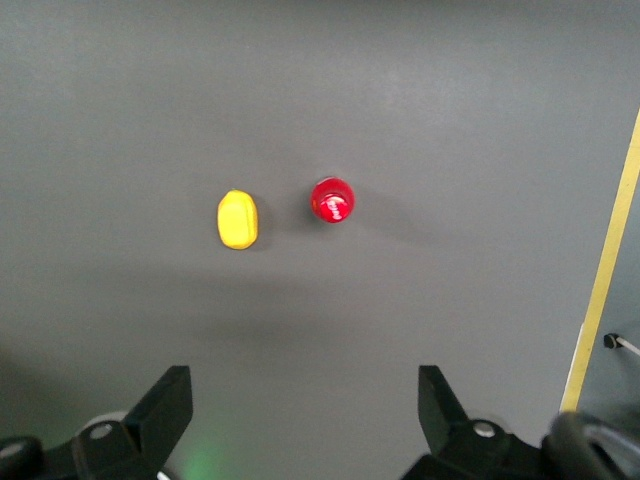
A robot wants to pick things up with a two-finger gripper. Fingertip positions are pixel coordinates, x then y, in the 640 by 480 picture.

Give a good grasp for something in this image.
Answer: [[216, 218], [265, 219]]

